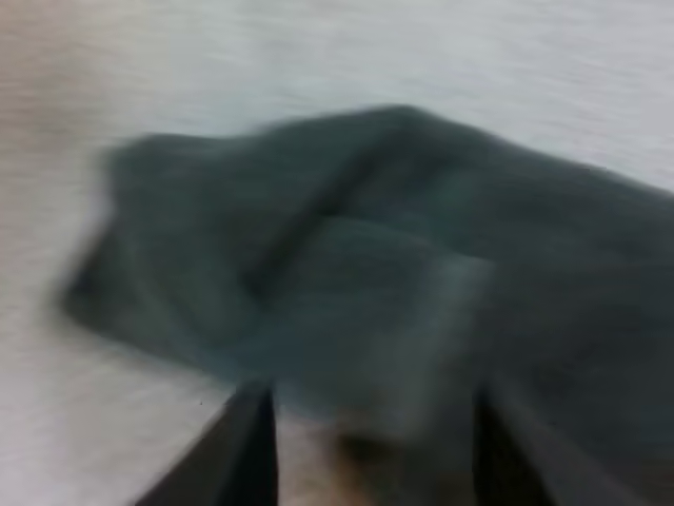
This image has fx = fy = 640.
Q1. Which sits closer to the camera, pixel x=428, y=288 or pixel x=5, y=231, in this frame?
A1. Pixel x=428, y=288

Q2. Depth difference? pixel x=104, y=372 vs. pixel x=538, y=361. Round it. Spell it out.
A2. Eight centimetres

Q3. What depth does the camera see pixel x=571, y=319 at? Round it. Spell it out.
A3. Eighteen centimetres

Q4. Given 62 centimetres, is pixel x=176, y=137 nearer the camera than that?
A4. Yep

Q5. Need depth of pixel x=555, y=91 from the camera. Round it. Spell it out.
A5. Twenty-seven centimetres

Q6. Please compute the straight-line distance between pixel x=571, y=319 and pixel x=5, y=231. Round it. Spell it out.
A6. Twenty-three centimetres

Q7. Please give distance of pixel x=176, y=137 from pixel x=538, y=361. Round it. Spell it out.
A7. Eighteen centimetres

Q8. how far apart pixel x=428, y=288 and pixel x=104, y=372
Round it. Spell it out.
A8. Fourteen centimetres

